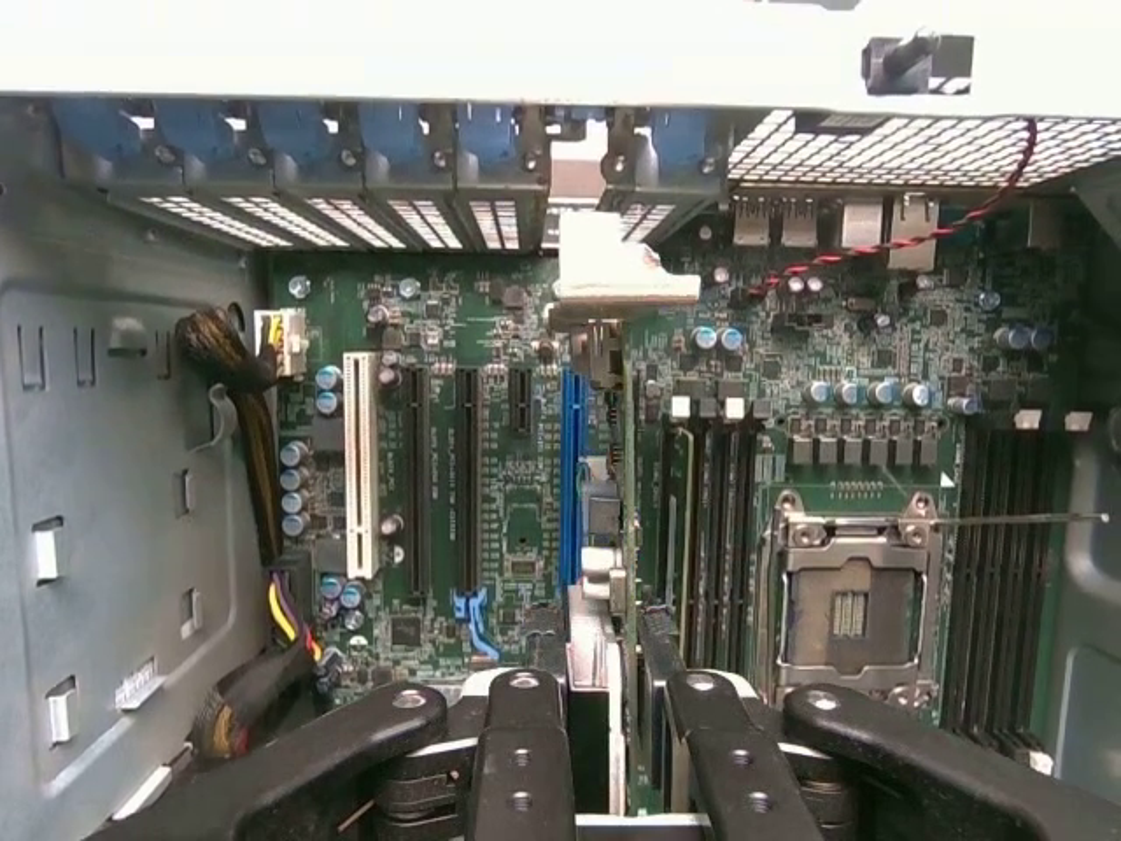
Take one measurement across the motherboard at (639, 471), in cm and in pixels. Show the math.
Physical span ≈ 31.2 cm
Edge pixels: (284, 471), (1058, 471)
Apparent span = 1058 - 284 = 774 px
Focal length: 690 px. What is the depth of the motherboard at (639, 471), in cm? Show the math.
Distance = focal length × physical span / apparent span = 690 × 31.2 / 774 = 27.8 cm
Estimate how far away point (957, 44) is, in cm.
11.8
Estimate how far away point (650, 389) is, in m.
0.269
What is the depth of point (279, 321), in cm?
23.9
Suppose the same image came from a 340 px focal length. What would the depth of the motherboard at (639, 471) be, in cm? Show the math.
Distance = focal length × physical span / apparent span = 340 × 31.2 / 774 = 13.7 cm
